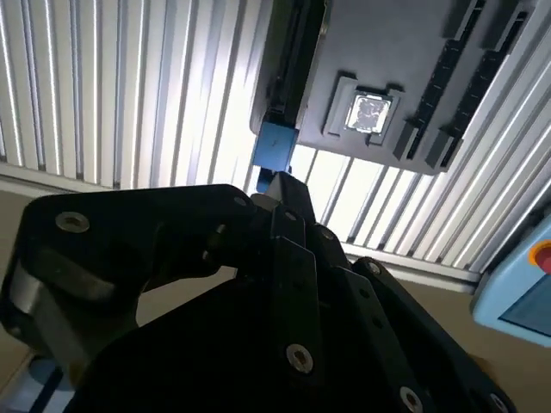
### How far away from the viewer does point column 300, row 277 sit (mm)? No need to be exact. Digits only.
87

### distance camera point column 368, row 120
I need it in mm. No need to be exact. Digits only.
317

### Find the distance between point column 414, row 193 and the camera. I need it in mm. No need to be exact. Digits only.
374

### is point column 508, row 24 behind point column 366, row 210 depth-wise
No.

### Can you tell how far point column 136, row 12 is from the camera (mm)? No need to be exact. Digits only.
291

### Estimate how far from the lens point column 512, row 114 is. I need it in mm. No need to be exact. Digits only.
330

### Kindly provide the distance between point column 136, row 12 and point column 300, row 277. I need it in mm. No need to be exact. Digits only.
304

